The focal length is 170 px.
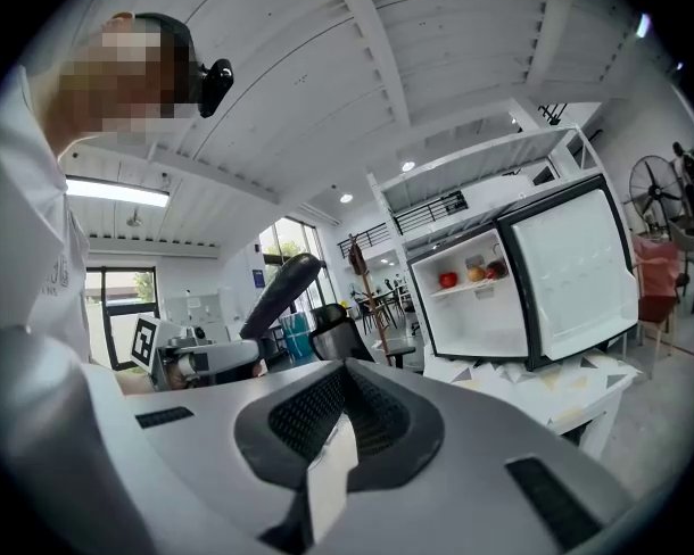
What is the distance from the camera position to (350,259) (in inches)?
58.56

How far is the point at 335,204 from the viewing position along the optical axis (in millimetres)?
5856

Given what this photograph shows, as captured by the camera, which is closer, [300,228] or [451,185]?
[451,185]

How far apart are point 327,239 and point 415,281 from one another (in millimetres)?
6233

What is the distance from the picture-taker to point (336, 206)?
6.05 meters

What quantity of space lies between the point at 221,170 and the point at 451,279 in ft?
7.51

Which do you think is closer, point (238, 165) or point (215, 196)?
point (238, 165)

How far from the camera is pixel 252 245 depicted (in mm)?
3737

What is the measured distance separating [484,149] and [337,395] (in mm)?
1518

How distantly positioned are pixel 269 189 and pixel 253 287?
218.4 cm

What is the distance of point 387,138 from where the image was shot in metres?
1.58

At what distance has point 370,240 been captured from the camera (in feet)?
21.53

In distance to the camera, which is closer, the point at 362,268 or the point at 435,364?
the point at 435,364

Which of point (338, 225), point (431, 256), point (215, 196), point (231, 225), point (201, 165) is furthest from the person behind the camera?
point (338, 225)

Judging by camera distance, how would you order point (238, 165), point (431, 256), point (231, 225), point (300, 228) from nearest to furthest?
point (431, 256) → point (238, 165) → point (231, 225) → point (300, 228)

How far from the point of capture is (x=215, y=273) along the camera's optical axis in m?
2.73

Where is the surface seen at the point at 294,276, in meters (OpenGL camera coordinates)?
(-0.060, 0.001, -0.191)

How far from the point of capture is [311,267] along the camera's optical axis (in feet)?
0.66

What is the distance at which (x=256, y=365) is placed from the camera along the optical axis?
181mm

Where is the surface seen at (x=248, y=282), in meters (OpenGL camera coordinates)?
(-2.091, -0.115, -3.359)

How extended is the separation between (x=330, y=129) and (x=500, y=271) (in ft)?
6.40

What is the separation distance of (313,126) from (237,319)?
3.08 metres

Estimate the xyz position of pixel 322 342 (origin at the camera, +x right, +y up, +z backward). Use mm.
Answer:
(-157, -422, -1063)
